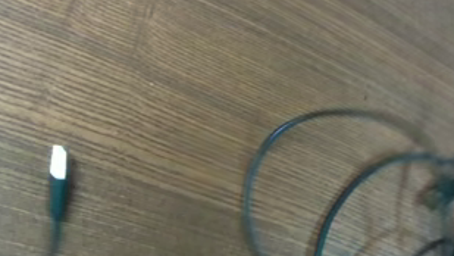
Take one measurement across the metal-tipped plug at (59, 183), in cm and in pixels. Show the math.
Physical span: about 3.5 cm
Opposite edges: (59, 146), (59, 219)
Span in the image = 219 - 146 = 73 px
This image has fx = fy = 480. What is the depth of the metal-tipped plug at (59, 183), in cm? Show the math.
Depth = focal length * physical span / span in the image = 480 * 3.5 / 73 = 23.0 cm
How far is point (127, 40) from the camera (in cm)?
24.4
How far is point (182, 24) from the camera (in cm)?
25.8
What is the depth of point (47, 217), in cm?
22.1
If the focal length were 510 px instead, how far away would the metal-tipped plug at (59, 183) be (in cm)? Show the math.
Depth = focal length * physical span / span in the image = 510 * 3.5 / 73 = 24.5 cm
